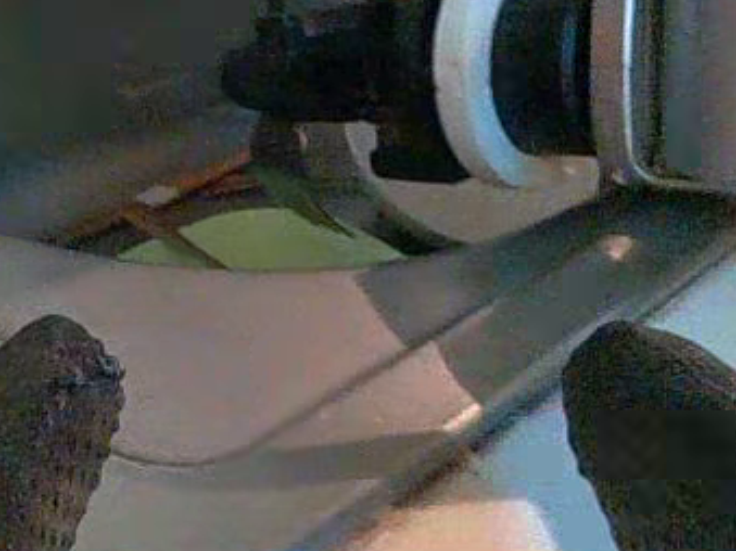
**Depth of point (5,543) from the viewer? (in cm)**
7

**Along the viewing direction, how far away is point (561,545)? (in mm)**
143

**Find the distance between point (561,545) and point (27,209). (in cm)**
42

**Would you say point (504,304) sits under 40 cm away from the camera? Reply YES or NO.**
YES

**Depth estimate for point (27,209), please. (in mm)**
486

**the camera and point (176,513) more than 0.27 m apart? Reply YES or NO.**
NO

